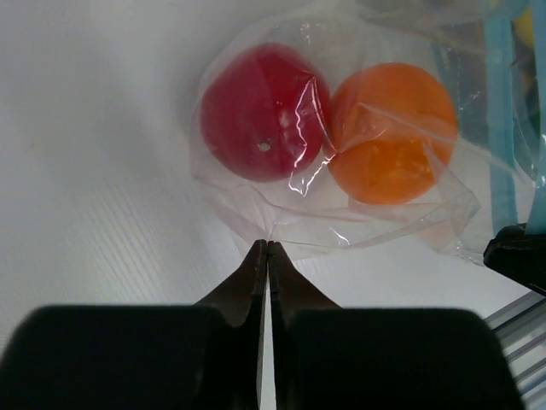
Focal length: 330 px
Q: in this photo, which way does the round red toy fruit at x=256, y=111 have to slide to end up at the round orange toy fruit at x=392, y=128: right or left?
A: Right.
Q: Is the round red toy fruit at x=256, y=111 slimmer than 4 cm?
A: Nope.
